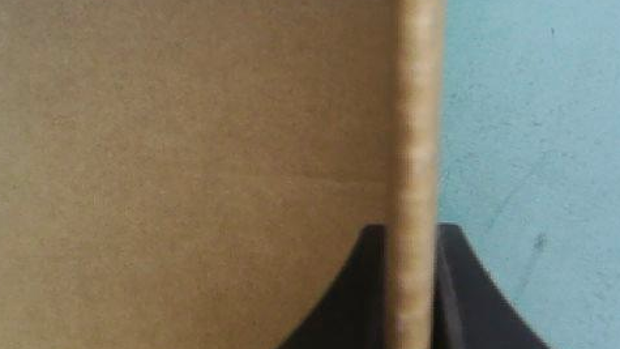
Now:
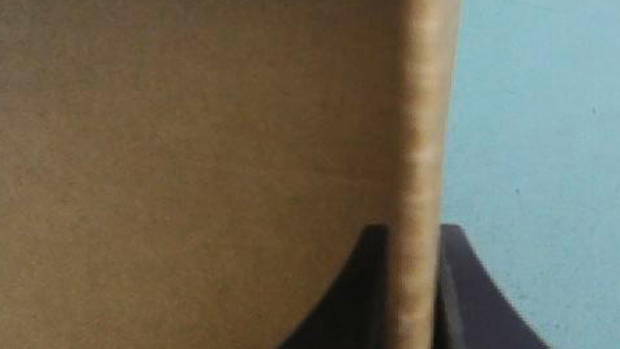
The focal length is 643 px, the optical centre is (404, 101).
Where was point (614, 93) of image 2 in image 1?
out of view
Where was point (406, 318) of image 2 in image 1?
moved
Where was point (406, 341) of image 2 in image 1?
moved
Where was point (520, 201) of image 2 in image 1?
[539, 36]
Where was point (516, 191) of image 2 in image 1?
[537, 26]
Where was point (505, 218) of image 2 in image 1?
[522, 50]
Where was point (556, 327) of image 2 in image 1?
[550, 151]
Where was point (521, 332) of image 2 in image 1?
on the gripper
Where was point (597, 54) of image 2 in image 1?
out of view
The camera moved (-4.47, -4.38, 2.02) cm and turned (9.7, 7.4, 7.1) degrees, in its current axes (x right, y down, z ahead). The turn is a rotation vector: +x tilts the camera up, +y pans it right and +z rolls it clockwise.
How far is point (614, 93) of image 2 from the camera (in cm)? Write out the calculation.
In image 1: out of view, so can't triangulate
Depth ≈ 48.3 cm
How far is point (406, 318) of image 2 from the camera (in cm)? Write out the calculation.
In image 1: it moved, so can't triangulate
Depth ≈ 8.9 cm
